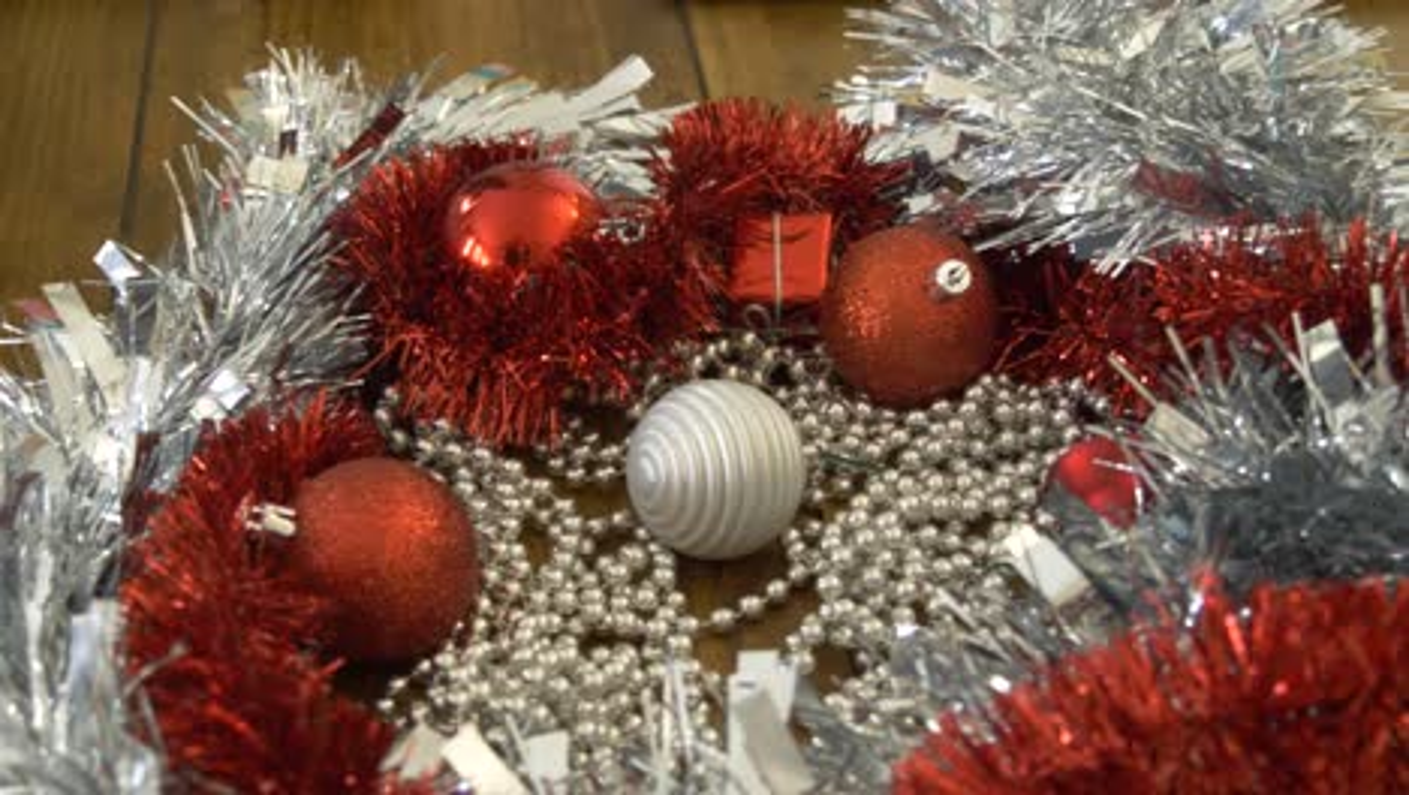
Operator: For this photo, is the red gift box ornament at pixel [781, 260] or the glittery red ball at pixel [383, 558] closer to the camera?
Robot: glittery red ball
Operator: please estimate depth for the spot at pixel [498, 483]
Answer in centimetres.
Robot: 92.2
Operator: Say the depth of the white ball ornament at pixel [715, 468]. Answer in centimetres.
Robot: 87.6
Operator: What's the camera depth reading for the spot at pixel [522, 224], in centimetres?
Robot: 93.2
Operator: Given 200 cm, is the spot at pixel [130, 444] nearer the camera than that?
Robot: yep
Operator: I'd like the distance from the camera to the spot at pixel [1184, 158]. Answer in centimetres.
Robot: 93.2
